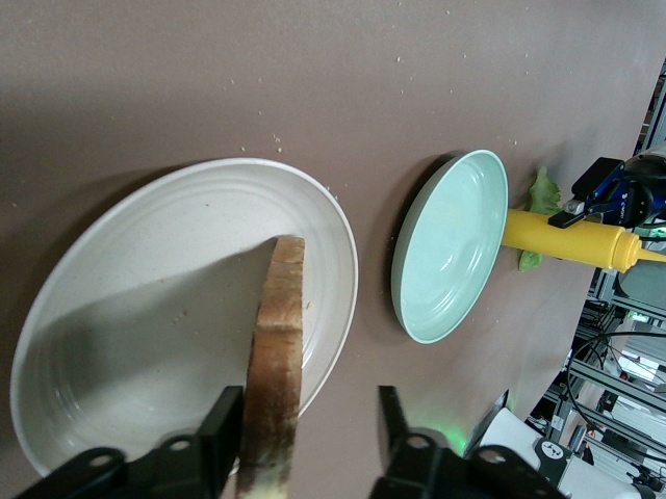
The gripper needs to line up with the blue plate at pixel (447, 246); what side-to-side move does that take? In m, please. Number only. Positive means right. 0.130
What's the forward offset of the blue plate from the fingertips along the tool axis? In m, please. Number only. 0.274
